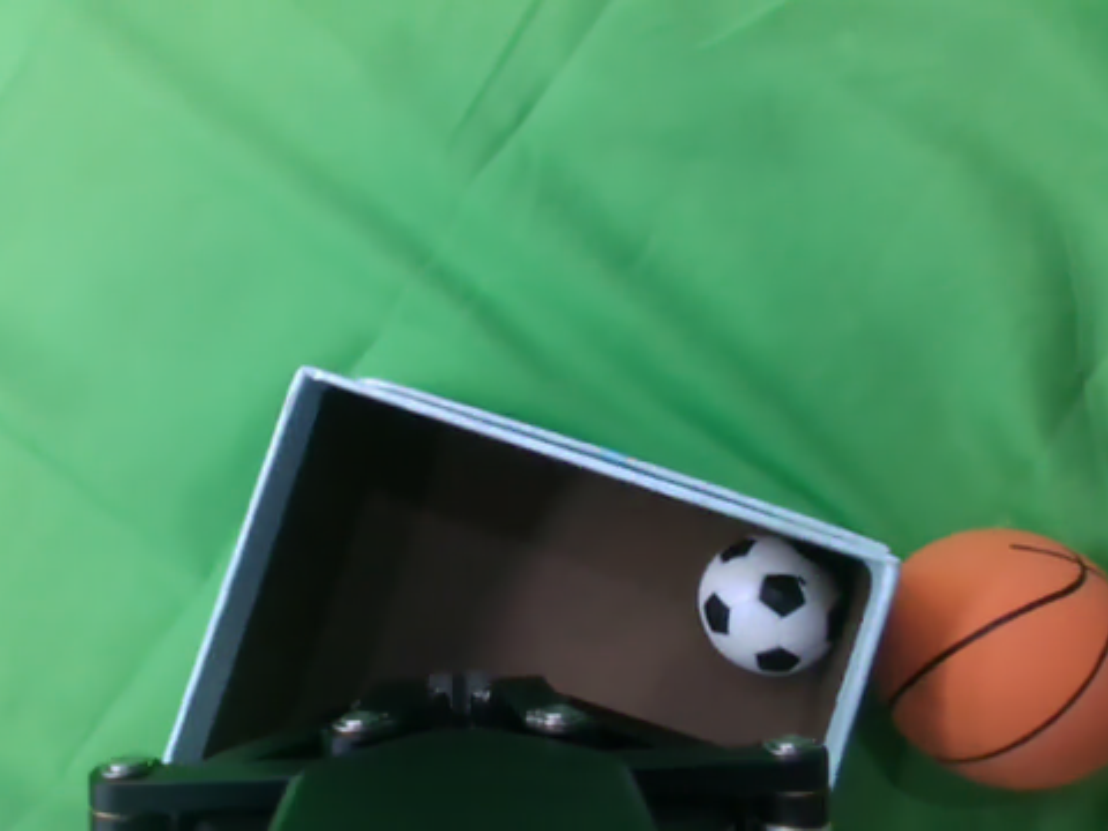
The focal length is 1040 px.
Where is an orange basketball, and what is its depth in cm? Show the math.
Location: (1012, 661)
Endpoints: (984, 783), (1048, 540)
Span in the image = sqrt((1048 - 984)^2 + (783 - 540)^2) = 251 px
Physical span: about 5.7 cm
Distance = focal length * physical span / span in the image = 1040 * 5.7 / 251 = 23.6 cm
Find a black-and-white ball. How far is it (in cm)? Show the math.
Location: (772, 603)
Endpoints: (729, 659), (806, 556)
Span in the image = sqrt((806 - 729)^2 + (659 - 556)^2) = 129 px
Physical span: about 3.3 cm
Distance = focal length * physical span / span in the image = 1040 * 3.3 / 129 = 26.6 cm
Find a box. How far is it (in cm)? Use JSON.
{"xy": [462, 543], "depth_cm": 31.5}
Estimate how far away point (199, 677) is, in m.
0.254
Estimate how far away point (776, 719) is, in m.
0.283
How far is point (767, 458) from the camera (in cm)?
29.6
